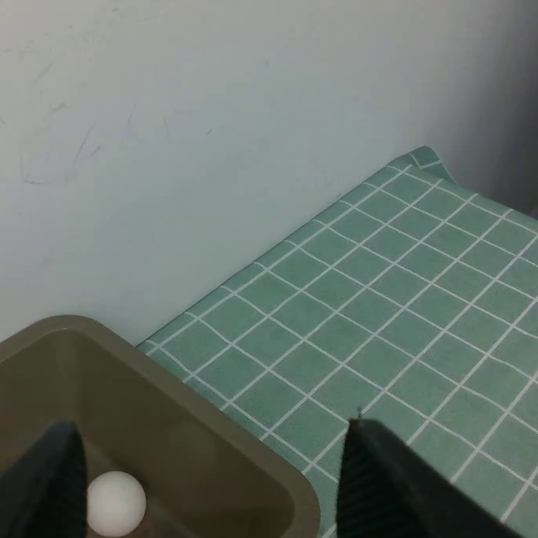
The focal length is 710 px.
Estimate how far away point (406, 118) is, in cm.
74.3
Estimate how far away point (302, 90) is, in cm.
57.2
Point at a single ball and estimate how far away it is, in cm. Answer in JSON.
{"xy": [116, 503], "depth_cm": 43.9}
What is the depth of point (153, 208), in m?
0.514
